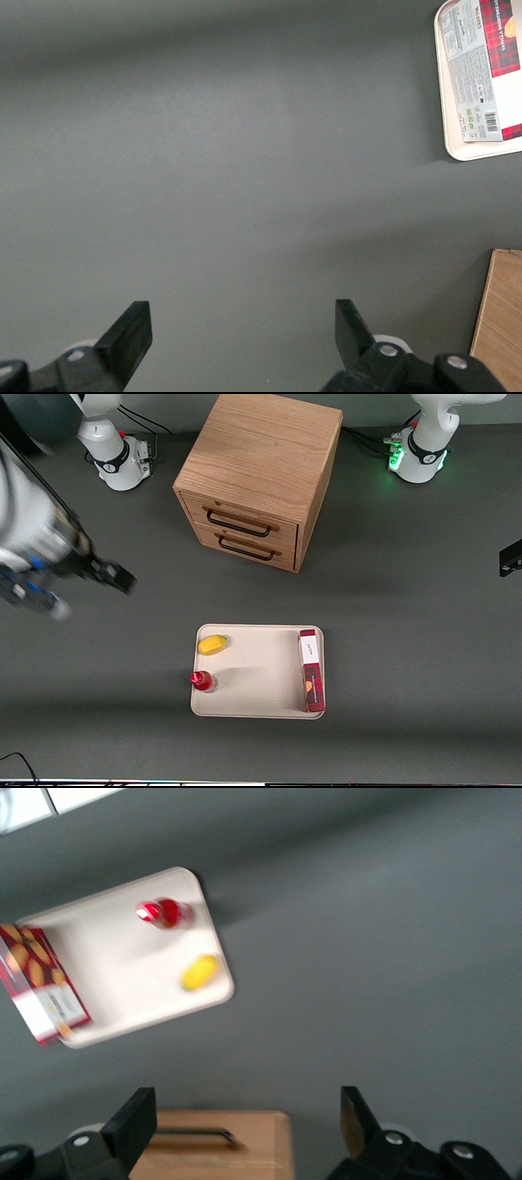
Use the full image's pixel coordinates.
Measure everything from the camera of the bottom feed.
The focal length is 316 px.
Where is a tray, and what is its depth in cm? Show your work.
Pixel: (123, 964)
Edge pixels: (70, 979), (215, 929)
Span in the image = sqrt((215 - 70)^2 + (979 - 929)^2) = 153 px
Real span ≈ 30.2 cm
Distance from the camera = focal length * real span / span in the image = 316 * 30.2 / 153 = 62.4 cm
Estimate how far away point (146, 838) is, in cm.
57.6
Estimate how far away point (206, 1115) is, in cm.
64.4
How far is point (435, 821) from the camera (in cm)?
57.8
